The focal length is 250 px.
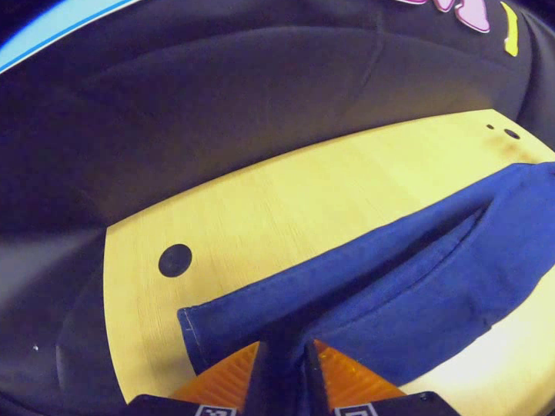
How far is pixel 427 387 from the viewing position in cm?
12.5

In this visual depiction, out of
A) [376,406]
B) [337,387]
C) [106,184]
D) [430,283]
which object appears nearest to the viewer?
[376,406]

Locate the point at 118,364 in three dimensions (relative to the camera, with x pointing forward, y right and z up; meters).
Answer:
(0.217, -0.224, -0.234)

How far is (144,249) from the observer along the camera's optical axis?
326 mm

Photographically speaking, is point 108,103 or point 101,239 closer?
point 108,103

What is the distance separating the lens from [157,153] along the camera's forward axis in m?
0.271

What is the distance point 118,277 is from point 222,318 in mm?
211

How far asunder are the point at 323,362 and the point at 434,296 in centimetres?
13.5

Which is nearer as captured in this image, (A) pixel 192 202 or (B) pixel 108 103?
(B) pixel 108 103

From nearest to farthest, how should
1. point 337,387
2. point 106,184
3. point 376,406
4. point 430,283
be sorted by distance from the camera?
point 376,406 → point 337,387 → point 430,283 → point 106,184

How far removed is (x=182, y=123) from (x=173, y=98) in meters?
0.039

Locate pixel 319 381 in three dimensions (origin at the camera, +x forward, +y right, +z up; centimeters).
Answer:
(8.0, 1.8, -8.3)

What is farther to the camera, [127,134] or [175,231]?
[175,231]

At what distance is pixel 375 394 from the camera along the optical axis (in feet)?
0.209

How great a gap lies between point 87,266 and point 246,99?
391 mm

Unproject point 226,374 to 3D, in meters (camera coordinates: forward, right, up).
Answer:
(0.088, -0.025, -0.087)

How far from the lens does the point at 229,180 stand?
0.374 m

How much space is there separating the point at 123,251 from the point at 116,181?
5.24 inches

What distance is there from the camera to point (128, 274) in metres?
0.306

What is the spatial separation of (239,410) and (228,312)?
0.168 meters

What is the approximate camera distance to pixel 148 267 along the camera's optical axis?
0.306 meters

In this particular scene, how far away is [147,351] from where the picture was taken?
0.225 meters

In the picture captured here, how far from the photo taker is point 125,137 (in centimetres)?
22.6
